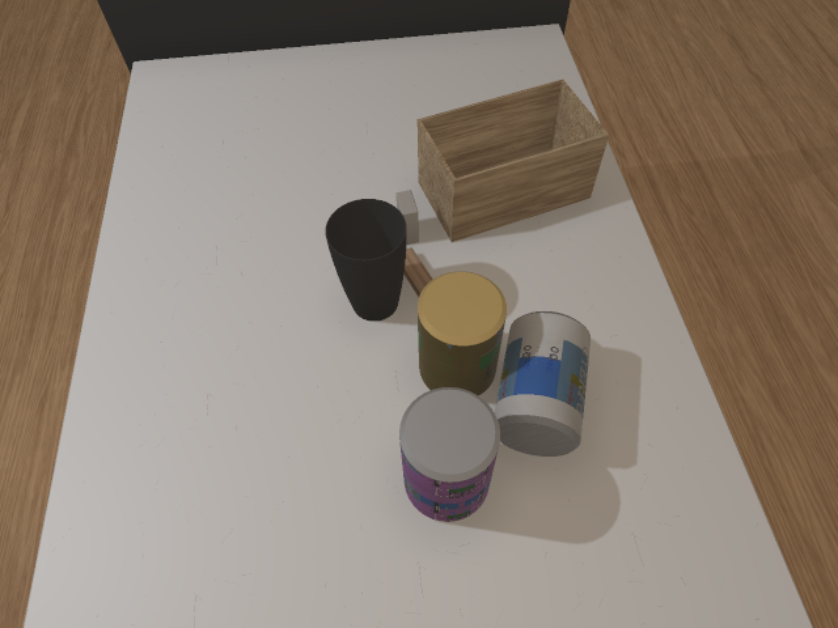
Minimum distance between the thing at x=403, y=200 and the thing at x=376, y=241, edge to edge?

4.8 centimeters

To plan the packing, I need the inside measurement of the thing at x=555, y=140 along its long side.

16.8 centimeters

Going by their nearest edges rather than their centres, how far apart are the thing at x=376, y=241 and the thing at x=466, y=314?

4.1 centimeters

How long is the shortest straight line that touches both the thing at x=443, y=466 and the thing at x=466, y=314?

3.7 centimeters

